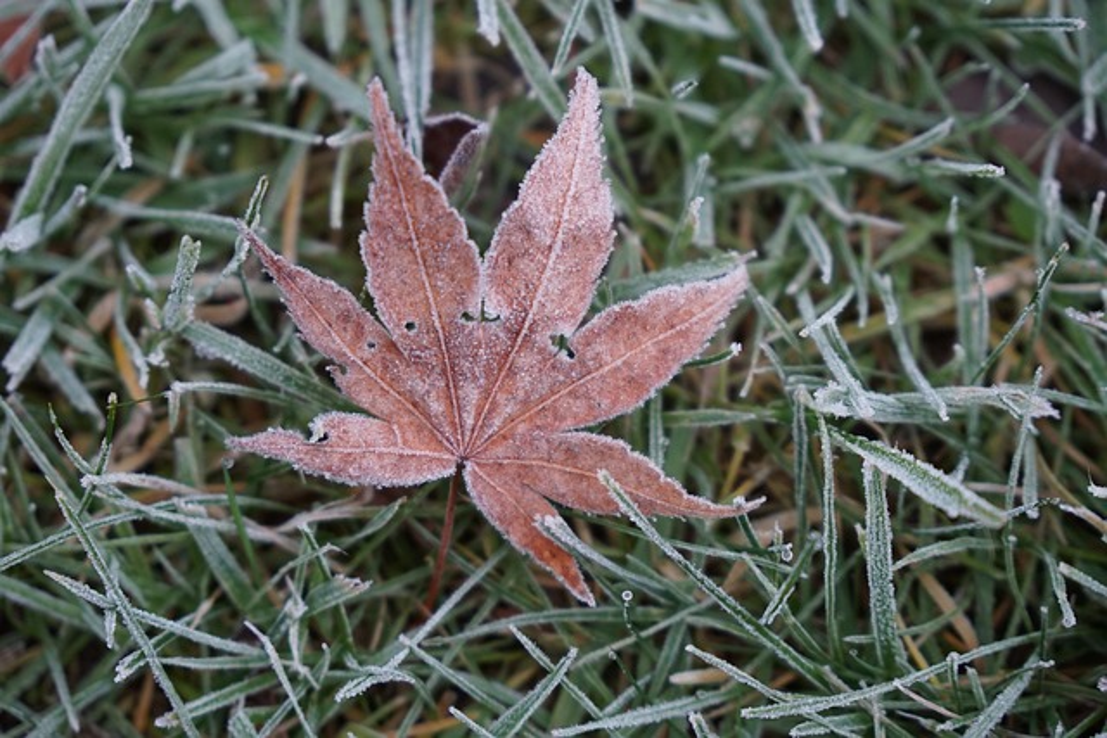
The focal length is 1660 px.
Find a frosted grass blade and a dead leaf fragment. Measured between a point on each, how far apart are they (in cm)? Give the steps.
Frosted grass blade: pixel (715, 590), depth ≈ 20.3 cm
Dead leaf fragment: pixel (495, 346), depth ≈ 20.4 cm
Difference across the image ≈ 4.0 cm
Depth difference = 20.4 - 20.3 = 0.1 cm
Distance = √(difference across the image² + depth difference²) = √(4.0² + 0.1²) = 4.0 cm
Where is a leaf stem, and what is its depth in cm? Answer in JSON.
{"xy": [443, 541], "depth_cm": 21.6}
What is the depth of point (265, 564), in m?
0.23
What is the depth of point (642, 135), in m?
0.26
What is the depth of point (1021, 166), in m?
0.25
